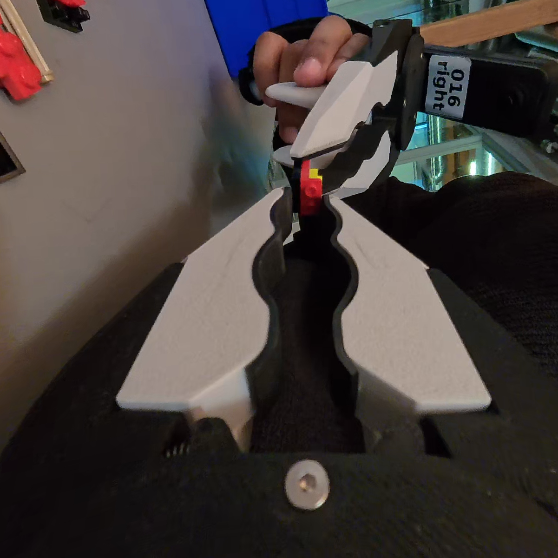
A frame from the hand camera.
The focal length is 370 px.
### Answer this for the image: point (300, 17) closer to the camera than point (538, 294)? Reply YES or NO.
NO

### Need depth of point (58, 175) from the camera. Answer in cm.
11.7 cm

### Is the separation between point (289, 265) and the camera under 80 cm? Reply YES or NO.
YES

### For my depth test, please say which of point (14, 270) and point (209, 230) is the farther object.
point (209, 230)

### Can you tell how far point (211, 99) is from the camera (cm)?
27.1 cm

